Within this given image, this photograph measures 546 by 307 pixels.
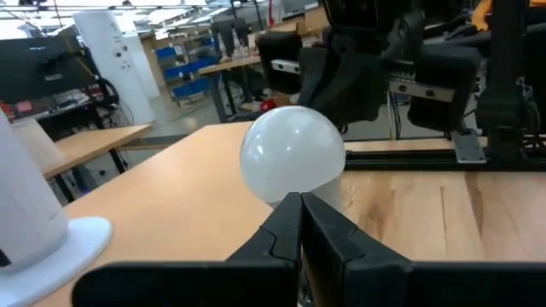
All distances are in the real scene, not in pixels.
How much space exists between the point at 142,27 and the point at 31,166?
587.7 centimetres

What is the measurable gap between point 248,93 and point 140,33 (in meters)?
3.539

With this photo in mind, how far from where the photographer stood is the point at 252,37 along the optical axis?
279.3 cm

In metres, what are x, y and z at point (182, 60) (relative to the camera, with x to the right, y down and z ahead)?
(-1.897, -1.950, 5.643)

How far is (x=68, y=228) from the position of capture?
68.8 cm

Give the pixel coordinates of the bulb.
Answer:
(293,155)

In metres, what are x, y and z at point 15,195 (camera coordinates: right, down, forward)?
(-0.507, 0.078, 0.534)

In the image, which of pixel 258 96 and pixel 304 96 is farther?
pixel 258 96

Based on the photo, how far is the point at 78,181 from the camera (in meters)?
1.544

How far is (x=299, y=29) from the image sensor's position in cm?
245.9

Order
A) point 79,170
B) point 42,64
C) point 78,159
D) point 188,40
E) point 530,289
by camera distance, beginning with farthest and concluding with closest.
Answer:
point 188,40
point 42,64
point 79,170
point 78,159
point 530,289

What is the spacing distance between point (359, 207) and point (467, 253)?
0.193m

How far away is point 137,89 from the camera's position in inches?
200.05

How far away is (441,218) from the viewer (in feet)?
1.544

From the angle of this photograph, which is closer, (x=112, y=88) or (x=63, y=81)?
(x=63, y=81)

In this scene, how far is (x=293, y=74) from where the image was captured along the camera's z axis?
0.284 meters

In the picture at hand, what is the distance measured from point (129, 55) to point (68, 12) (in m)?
1.020

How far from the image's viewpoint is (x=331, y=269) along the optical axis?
0.067m
